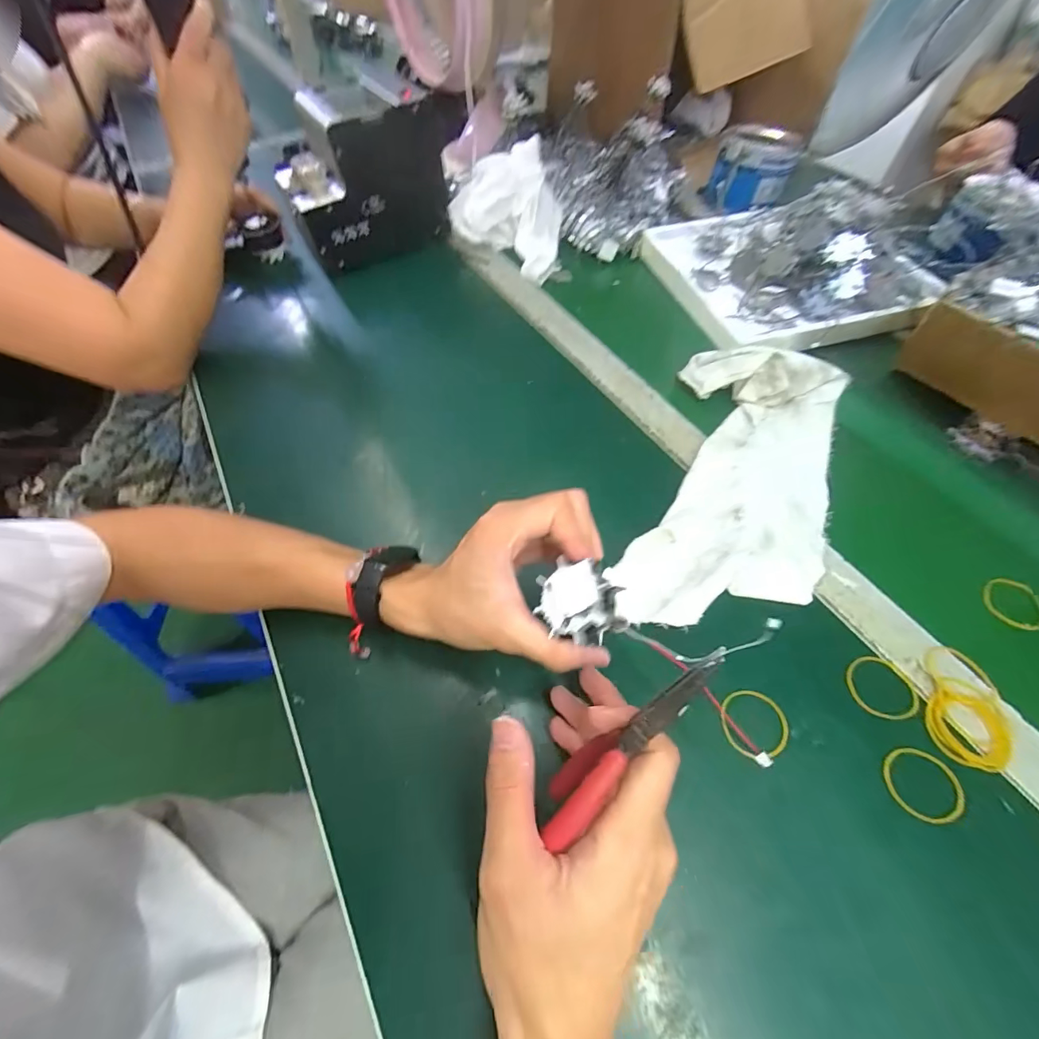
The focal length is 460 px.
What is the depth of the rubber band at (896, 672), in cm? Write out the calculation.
Endpoints: (853, 660), (912, 718)
Actual size ≈ 5.3 cm
Size in the image = √((912 - 853)² + (718 - 660)²) = 83 px
Distance from the camera = focal length · actual size / size in the image = 460 · 5.3 / 83 = 29.4 cm
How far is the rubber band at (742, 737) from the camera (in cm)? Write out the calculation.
Endpoints: (723, 698), (785, 749)
Actual size ≈ 5.0 cm
Size in the image = √((785 - 723)² + (749 - 698)²) = 80 px
Distance from the camera = focal length · actual size / size in the image = 460 · 5.0 / 80 = 28.8 cm
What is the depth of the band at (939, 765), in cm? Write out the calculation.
Endpoints: (888, 752), (958, 821)
Actual size ≈ 5.6 cm
Size in the image = √((958 - 888)² + (821 - 752)²) = 98 px
Distance from the camera = focal length · actual size / size in the image = 460 · 5.6 / 98 = 26.3 cm
